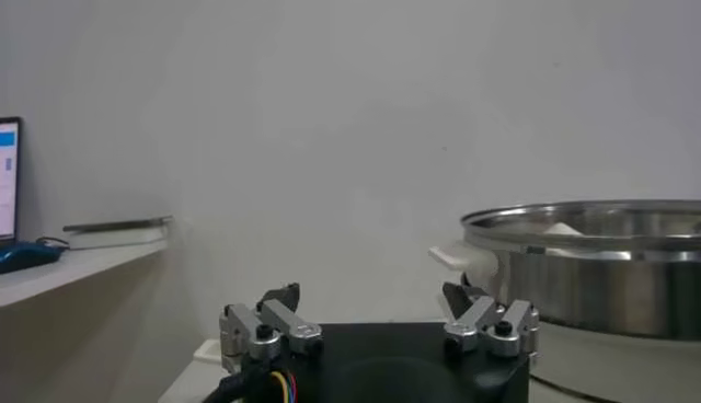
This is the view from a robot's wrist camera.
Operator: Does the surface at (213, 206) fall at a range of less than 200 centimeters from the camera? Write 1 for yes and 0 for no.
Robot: 1
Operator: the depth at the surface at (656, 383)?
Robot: Approximately 25.6 centimeters
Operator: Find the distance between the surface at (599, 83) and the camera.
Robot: Approximately 66.4 centimeters
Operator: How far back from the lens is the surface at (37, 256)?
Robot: Approximately 46.0 centimeters
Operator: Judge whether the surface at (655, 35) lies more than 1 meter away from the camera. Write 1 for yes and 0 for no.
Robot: 0
